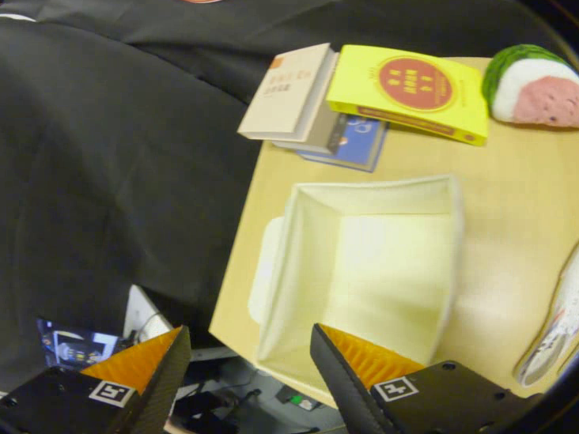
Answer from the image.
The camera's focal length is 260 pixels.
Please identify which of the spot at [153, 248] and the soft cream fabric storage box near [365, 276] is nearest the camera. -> the soft cream fabric storage box near [365, 276]
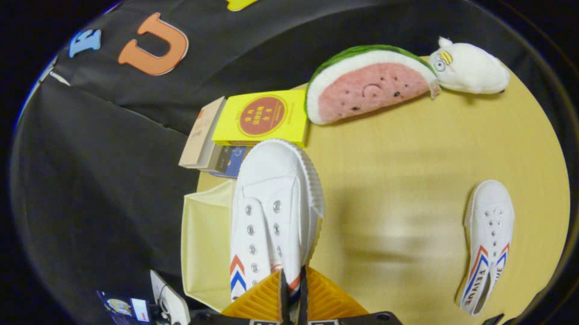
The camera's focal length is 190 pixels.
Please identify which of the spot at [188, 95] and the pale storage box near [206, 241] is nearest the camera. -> the pale storage box near [206, 241]
